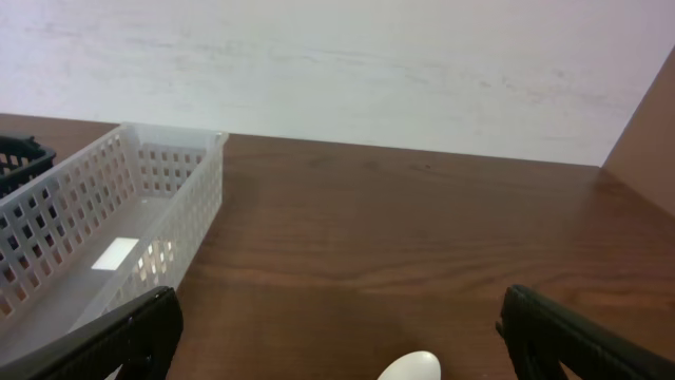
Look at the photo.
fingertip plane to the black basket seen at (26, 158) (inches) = 9.1
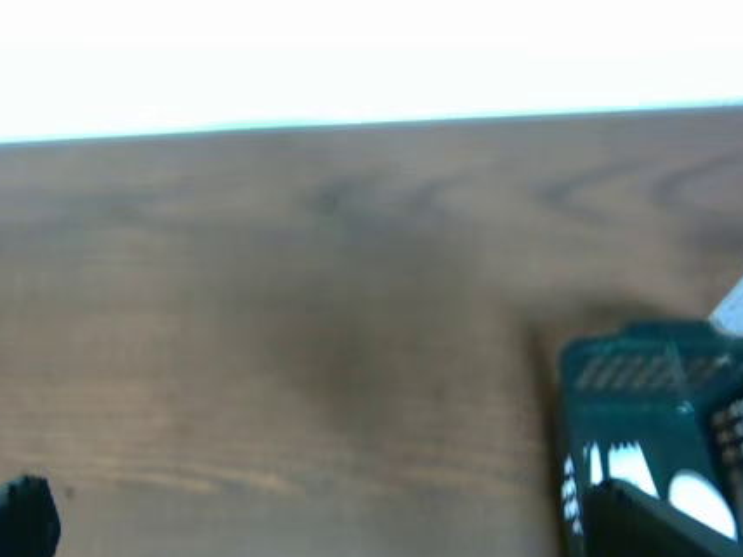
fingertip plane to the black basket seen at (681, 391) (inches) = 9.7
